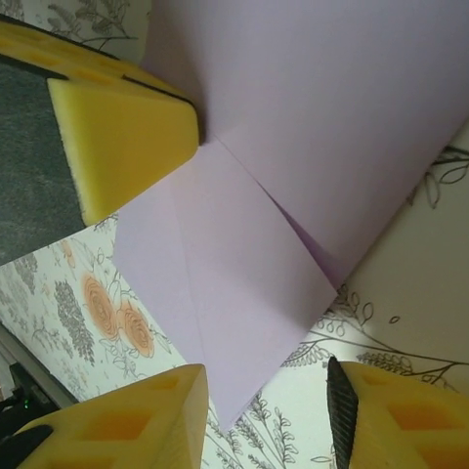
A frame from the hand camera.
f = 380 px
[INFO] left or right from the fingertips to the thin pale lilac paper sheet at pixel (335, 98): right
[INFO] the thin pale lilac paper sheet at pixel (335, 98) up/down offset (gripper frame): 2.5 inches up
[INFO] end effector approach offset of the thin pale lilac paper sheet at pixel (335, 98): 0.7 inches
